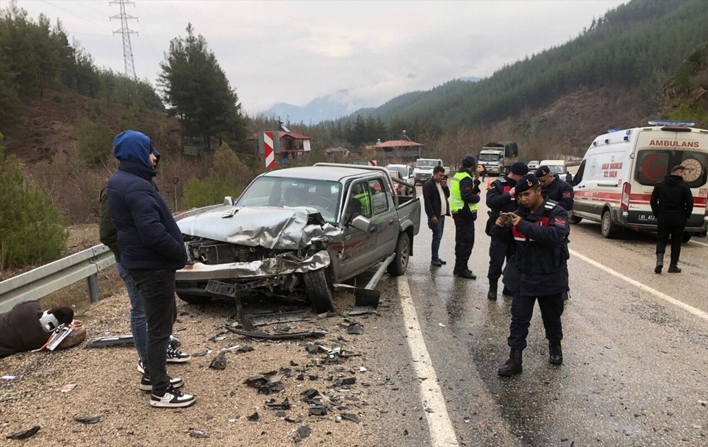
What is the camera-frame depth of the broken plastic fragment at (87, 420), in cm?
306.6
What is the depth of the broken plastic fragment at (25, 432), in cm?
287.5
